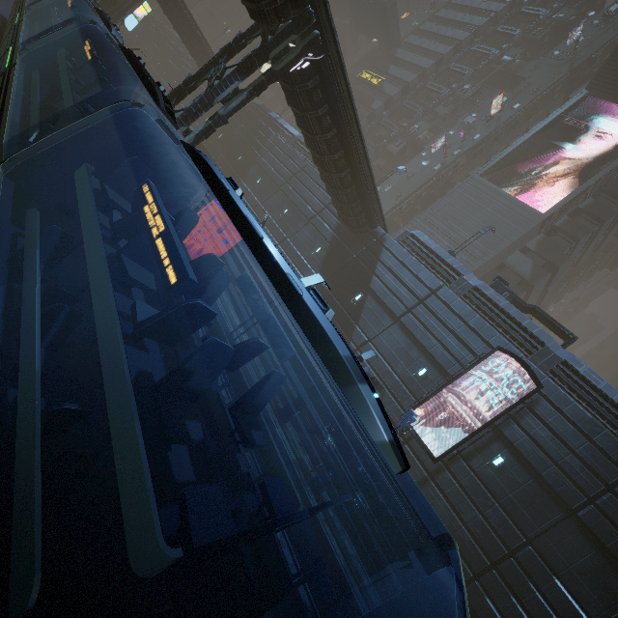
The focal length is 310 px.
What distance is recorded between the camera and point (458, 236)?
32.8 m

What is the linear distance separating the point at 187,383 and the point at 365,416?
5.46ft

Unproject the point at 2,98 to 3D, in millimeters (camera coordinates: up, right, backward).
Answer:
(5602, -8178, -8242)

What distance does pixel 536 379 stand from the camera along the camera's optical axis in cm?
1520

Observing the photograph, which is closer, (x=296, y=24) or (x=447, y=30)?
(x=296, y=24)

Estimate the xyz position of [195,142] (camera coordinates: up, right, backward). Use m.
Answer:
(7.53, -5.13, -13.97)

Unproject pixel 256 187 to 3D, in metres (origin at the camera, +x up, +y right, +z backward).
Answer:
(12.34, -5.36, -31.45)

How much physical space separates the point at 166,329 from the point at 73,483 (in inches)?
72.5

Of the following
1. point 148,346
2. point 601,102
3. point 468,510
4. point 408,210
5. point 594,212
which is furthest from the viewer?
point 601,102

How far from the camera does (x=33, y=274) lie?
3.91 metres

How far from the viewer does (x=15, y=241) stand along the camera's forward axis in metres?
5.68

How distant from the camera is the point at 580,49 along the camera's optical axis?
38.5 m

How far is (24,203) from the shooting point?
586cm

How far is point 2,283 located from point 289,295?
3.73 m

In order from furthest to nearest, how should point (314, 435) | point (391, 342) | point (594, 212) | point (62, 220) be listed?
point (594, 212)
point (391, 342)
point (314, 435)
point (62, 220)

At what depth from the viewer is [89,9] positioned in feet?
50.0

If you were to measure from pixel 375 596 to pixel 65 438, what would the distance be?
13.3 meters

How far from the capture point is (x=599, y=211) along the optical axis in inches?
1234

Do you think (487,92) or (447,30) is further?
(447,30)

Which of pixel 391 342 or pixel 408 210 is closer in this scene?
pixel 391 342

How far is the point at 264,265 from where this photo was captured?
11.9ft

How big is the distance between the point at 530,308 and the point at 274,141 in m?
28.7

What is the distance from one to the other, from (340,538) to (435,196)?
128ft
